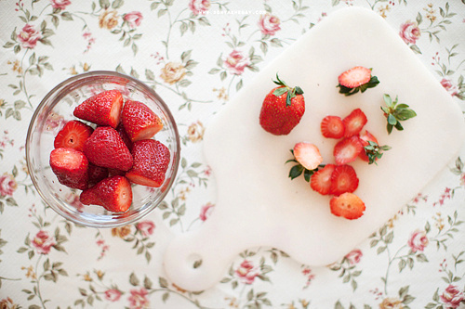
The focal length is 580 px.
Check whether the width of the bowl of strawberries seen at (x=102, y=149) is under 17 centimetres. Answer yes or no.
Yes

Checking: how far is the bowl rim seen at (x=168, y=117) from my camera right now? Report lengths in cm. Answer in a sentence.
The bowl rim seen at (x=168, y=117) sits about 44.5 centimetres away.

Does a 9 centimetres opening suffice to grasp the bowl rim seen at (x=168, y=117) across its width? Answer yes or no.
No

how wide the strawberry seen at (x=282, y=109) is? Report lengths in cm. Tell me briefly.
Somewhere near 3.4 centimetres.

